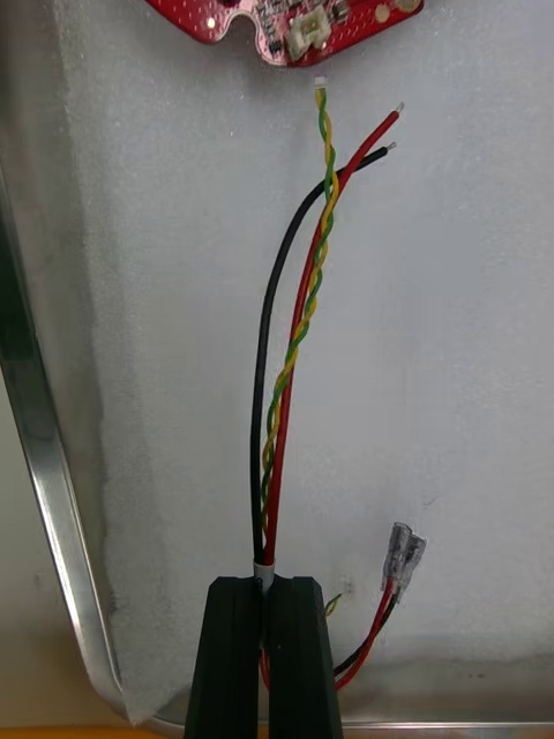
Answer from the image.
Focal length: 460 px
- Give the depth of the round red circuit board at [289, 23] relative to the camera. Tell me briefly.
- The depth is 10.1 centimetres.
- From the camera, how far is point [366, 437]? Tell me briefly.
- I'd estimate 14.7 centimetres.
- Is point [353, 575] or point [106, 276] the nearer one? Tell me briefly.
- The closer one is point [106, 276].
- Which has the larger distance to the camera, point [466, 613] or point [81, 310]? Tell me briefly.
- Point [466, 613], it's more distant.
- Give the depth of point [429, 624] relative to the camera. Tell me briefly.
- Estimated at 17.0 centimetres.
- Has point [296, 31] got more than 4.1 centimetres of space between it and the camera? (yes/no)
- yes
